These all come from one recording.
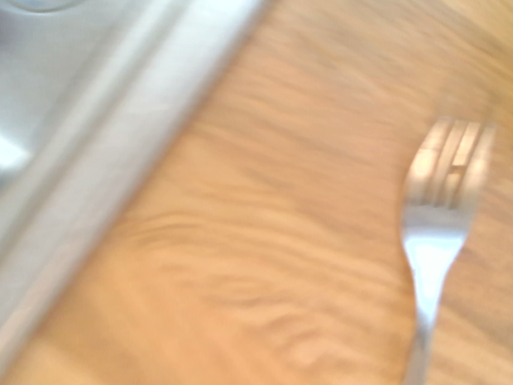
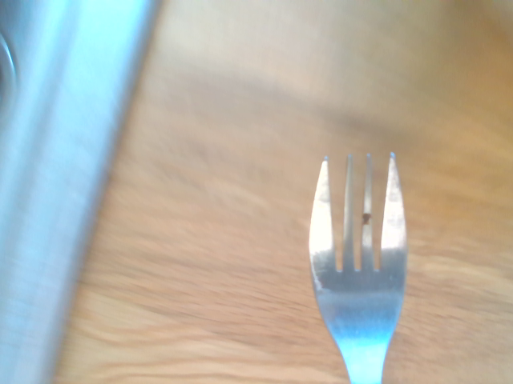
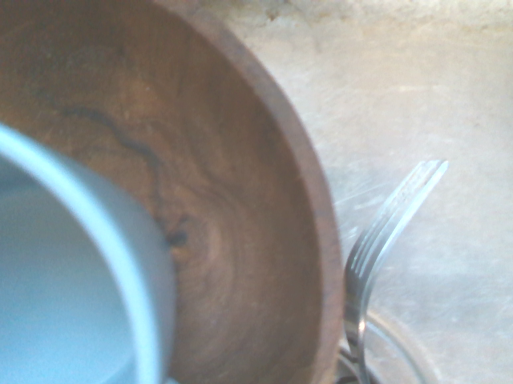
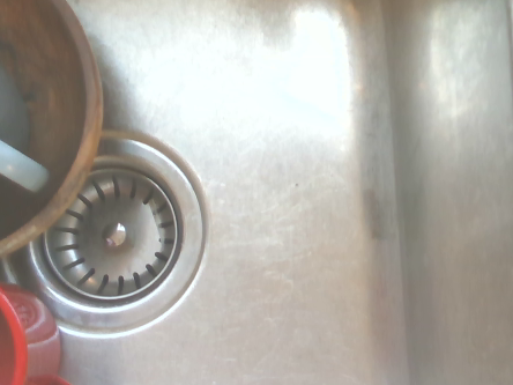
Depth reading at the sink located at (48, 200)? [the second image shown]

21 cm.

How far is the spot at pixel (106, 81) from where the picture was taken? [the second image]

20 cm.

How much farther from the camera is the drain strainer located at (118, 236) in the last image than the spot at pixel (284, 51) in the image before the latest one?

21 cm.

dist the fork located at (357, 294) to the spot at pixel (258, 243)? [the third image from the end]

5 cm.

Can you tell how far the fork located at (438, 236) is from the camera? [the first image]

22 cm.

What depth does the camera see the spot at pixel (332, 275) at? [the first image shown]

22 cm.

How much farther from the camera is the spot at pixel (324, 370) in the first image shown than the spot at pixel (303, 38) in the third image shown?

3 cm.

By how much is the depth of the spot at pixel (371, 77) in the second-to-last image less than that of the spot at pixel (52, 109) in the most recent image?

20 cm.

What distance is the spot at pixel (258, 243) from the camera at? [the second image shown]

21 cm.

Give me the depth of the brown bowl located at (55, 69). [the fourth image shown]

39 cm.

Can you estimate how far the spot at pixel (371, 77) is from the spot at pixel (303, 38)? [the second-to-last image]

3 cm.

